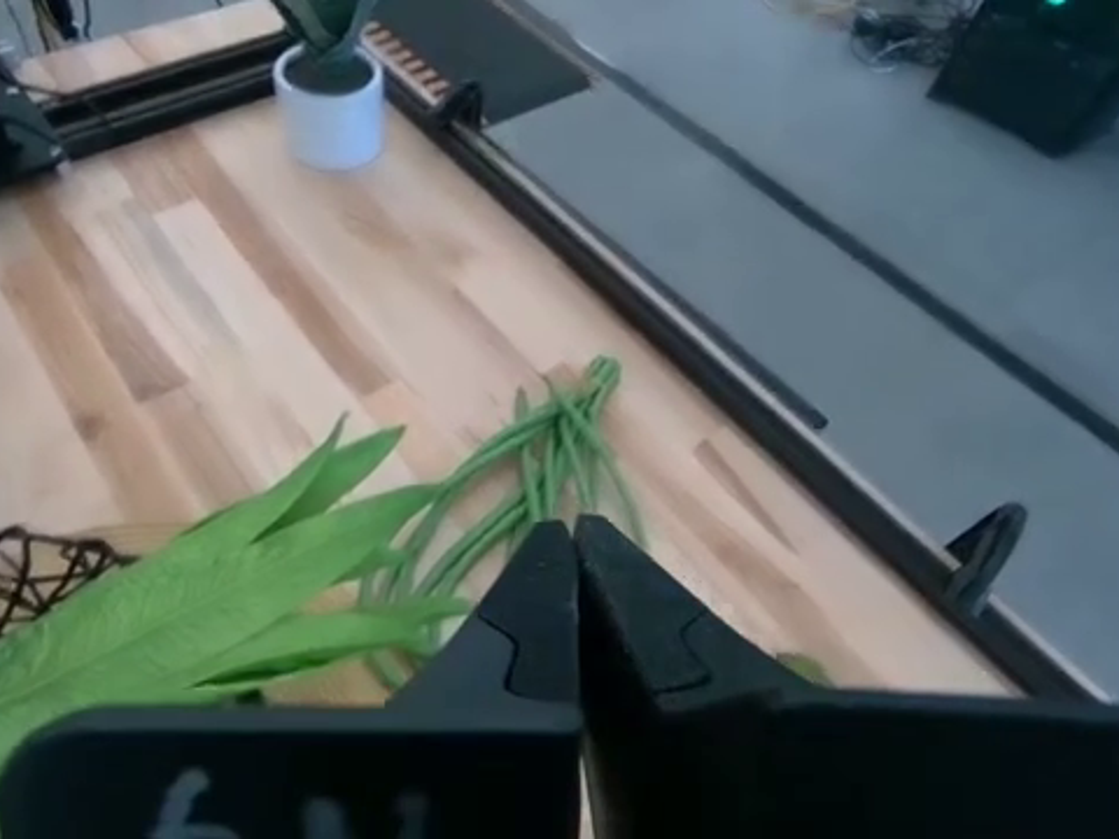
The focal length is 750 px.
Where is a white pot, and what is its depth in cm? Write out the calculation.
Location: (334, 120)
Edge pixels: (280, 107), (383, 107)
Size in pixels = 383 - 280 = 103 px
Real size ≈ 9.3 cm
Depth = focal length × real size / size in pixels = 750 × 9.3 / 103 = 67.7 cm
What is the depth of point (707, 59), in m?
2.639
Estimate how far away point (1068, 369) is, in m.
1.902
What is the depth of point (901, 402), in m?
1.792
